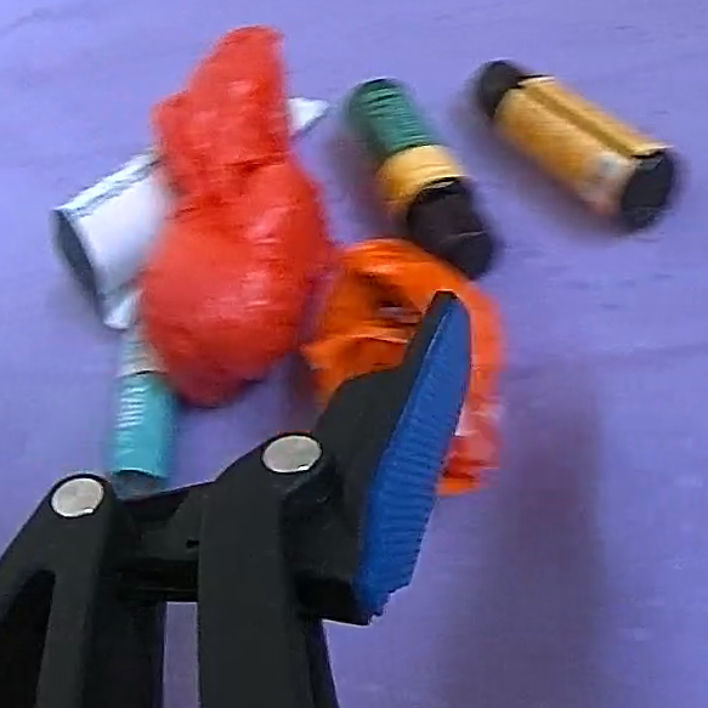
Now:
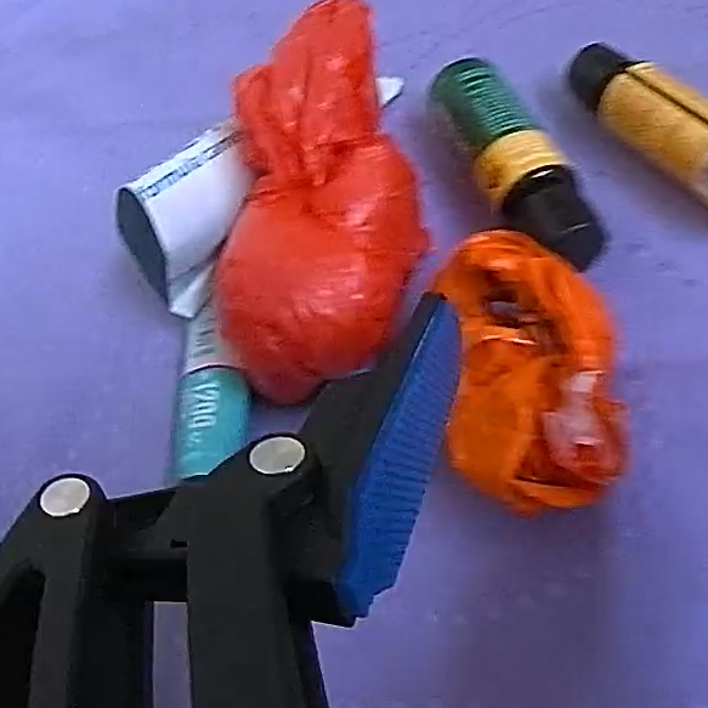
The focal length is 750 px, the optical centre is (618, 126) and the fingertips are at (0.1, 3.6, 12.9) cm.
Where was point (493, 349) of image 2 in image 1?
[370, 348]
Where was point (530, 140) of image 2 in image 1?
[428, 154]
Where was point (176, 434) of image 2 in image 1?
[110, 435]
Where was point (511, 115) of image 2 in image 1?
[413, 132]
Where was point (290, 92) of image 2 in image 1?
[203, 117]
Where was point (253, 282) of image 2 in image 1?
[170, 292]
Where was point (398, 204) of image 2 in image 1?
[300, 218]
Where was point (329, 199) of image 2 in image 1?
[236, 215]
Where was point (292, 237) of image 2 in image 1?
[203, 250]
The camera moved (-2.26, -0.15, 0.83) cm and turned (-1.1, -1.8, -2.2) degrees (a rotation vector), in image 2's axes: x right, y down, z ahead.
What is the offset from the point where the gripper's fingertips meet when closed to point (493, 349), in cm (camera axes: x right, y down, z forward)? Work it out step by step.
Same point in image 1: (370, 348)
Lens distortion: too large to triangulate
Depth by eye ≈ 13.4 cm
Right of the camera = (x - centre x) × depth / focal length = (493 - 618) × 13.4 / 750 = -2.2 cm
Down from the camera = (y - centre y) × depth / focal length = (349 - 126) × 13.4 / 750 = 4.0 cm
Offset = (right, down, depth) - fingertips = (-2.2, 4.0, 13.4) - (0.1, 3.6, 12.9) = (-2.3, 0.4, 0.5) cm
Between the fingers? maybe
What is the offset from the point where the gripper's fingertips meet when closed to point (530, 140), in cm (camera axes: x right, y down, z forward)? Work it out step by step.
Same point in image 1: (428, 154)
Lens distortion: small
Corrected for the turn = (428, 154) rotated by (1.1, 1.8, 2.2) degrees = (452, 133)
Disparity in x = 452 - 530 = -78 px
Pixels from centre = 452 - 618 = -166 px
Depth = (focal length × move right - pixels from centre × move ahead) / disparity = (750 × (-2.26) - (-166) × 0.83) / (-78) = (-1695 - (-137.78)) / (-78) = -1557.22 / (-78) = 20.0 cm
Right of the camera = (x - centre x) × depth / focal length = (530 - 618) × 20.0 / 750 = -2.3 cm
Down from the camera = (y - centre y) × depth / focal length = (140 - 126) × 20.0 / 750 = 0.4 cm
Offset = (right, down, depth) - fingertips = (-2.3, 0.4, 20.0) - (0.1, 3.6, 12.9) = (-2.4, -3.2, 7.1) cm
Between the fingers? no
